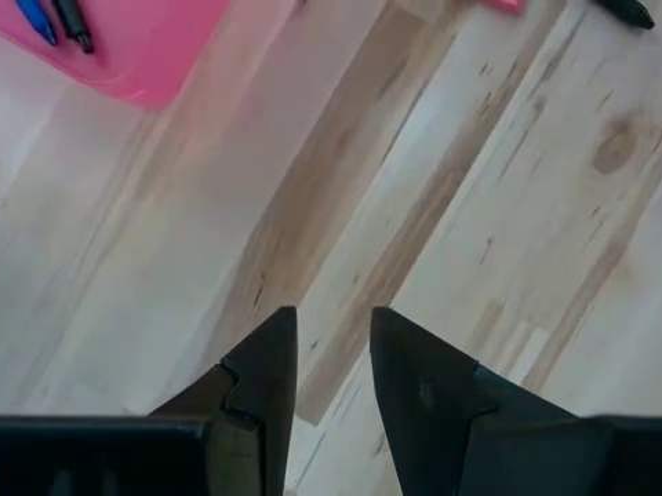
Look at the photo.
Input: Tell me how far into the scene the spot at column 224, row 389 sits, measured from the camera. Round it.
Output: 6 cm
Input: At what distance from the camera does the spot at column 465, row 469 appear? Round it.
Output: 6 cm
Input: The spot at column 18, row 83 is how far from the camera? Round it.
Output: 24 cm
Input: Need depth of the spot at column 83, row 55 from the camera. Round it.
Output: 24 cm
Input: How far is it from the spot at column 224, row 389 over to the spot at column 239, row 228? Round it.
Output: 19 cm
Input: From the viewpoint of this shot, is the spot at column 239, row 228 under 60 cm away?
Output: Yes
